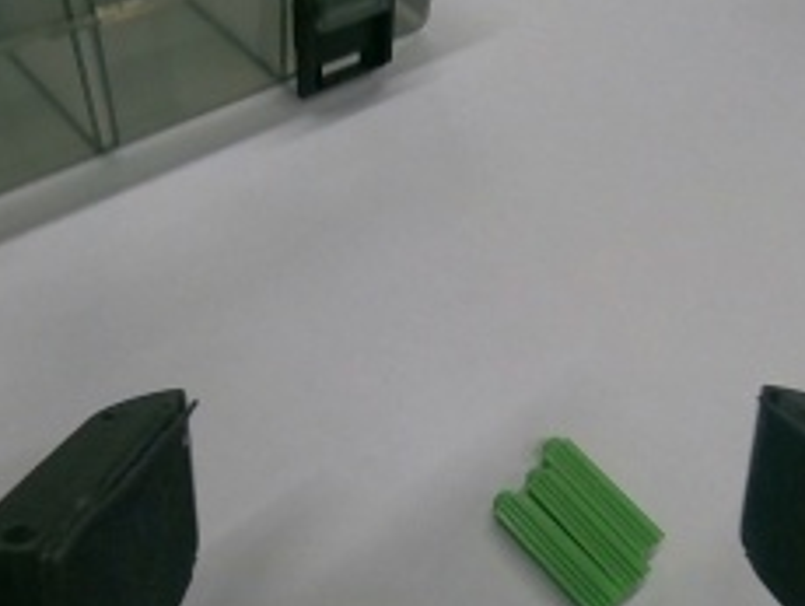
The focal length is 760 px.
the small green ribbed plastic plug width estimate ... 0.025 metres.
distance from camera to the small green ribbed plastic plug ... 0.130 metres.
